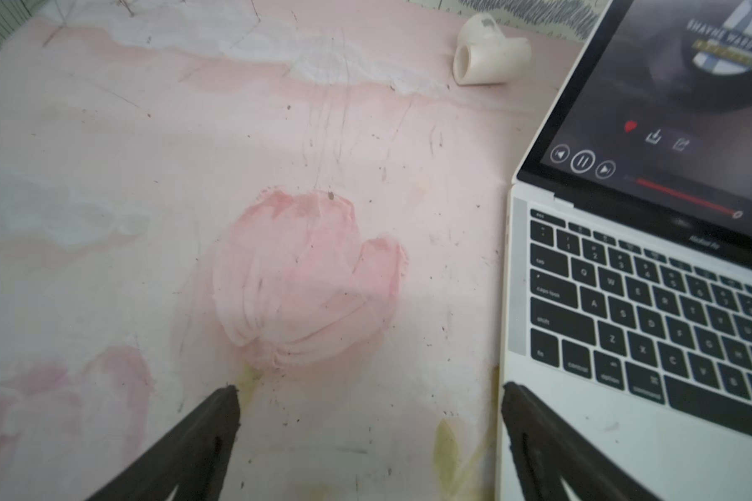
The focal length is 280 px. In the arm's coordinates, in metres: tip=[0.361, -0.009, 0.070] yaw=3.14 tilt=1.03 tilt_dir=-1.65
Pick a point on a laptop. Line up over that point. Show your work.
Laptop: at (625, 304)
Where the gripper would land: (357, 411)
Offset right in the image ≈ 0.170 m
Offset up in the image ≈ 0.056 m
Image right, in the arm's axes = (cos(yaw), sin(yaw)) = (cos(3.14), sin(3.14)) = (-1.000, 0.002)
Image up, in the arm's axes = (-sin(yaw), cos(yaw)) = (-0.002, -1.000)
Move = offset right * image right + offset up * image up = 0.170 * (-1.000, 0.002) + 0.056 * (-0.002, -1.000) = (-0.170, -0.056) m
Target = tip + move = (0.361, -0.009) + (-0.170, -0.056) = (0.191, -0.065) m
Length of the move = sqrt((-0.170)^2 + (-0.056)^2) = 0.179 m
Lined up already (within 0.02 m)? 0.179 >= 0.02, so no
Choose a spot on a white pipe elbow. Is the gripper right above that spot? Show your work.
White pipe elbow: at (491, 52)
Where the gripper would land: (357, 411)
Offset right in the image ≈ 0.108 m
Offset up in the image ≈ 0.254 m
Image right, in the arm's axes = (cos(yaw), sin(yaw)) = (cos(3.14), sin(3.14)) = (-1.000, 0.002)
Image up, in the arm's axes = (-sin(yaw), cos(yaw)) = (-0.002, -1.000)
Move = offset right * image right + offset up * image up = 0.108 * (-1.000, 0.002) + 0.254 * (-0.002, -1.000) = (-0.109, -0.254) m
Target = tip + move = (0.361, -0.009) + (-0.109, -0.254) = (0.252, -0.263) m
Length of the move = sqrt((-0.109)^2 + (-0.254)^2) = 0.276 m
Lined up (within 0.02 m)? 0.276 >= 0.02, so no
